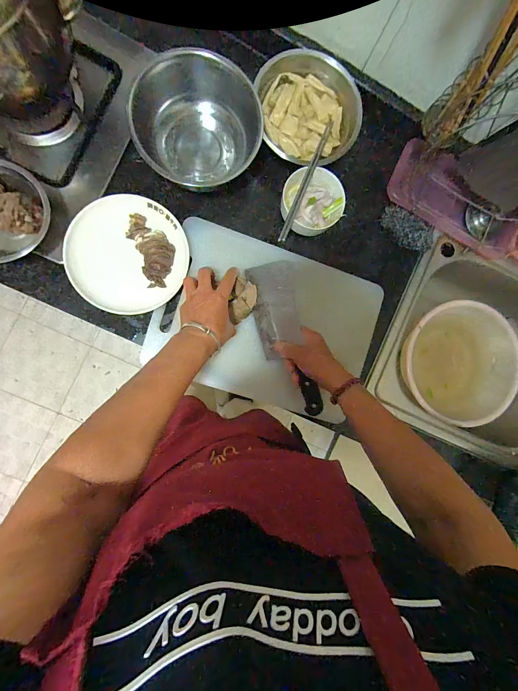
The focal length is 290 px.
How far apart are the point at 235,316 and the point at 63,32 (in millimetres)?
424

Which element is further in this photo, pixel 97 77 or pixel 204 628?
pixel 97 77

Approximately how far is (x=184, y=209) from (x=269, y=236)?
15.6 cm

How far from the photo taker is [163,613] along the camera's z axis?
142mm

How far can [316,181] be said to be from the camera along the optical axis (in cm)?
49.5

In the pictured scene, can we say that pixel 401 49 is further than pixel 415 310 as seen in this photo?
No

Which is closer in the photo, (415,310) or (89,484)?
(89,484)

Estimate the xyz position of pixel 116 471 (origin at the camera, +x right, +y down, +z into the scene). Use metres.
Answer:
(-0.133, 0.118, 0.274)

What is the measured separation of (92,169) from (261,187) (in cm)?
29.5

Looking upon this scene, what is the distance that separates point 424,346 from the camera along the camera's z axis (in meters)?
0.68

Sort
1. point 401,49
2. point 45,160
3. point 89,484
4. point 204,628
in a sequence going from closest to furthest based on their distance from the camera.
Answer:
point 204,628, point 89,484, point 401,49, point 45,160

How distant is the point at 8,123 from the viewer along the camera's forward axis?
0.46 m

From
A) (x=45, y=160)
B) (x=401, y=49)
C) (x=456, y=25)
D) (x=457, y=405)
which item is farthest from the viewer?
(x=457, y=405)

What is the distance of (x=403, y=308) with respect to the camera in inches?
22.19

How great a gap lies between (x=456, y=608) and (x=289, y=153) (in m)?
0.61

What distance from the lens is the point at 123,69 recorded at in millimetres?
480

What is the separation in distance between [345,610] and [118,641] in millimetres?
115

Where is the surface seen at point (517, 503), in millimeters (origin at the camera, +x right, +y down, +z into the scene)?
(474, 290, 539)

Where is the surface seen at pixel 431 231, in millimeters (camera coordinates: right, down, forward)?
(314, -207, 533)

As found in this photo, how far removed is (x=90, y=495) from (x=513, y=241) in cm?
74.0

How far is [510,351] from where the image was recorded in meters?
0.65

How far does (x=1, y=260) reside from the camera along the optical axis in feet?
1.50

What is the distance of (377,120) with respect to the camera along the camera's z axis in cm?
50.3
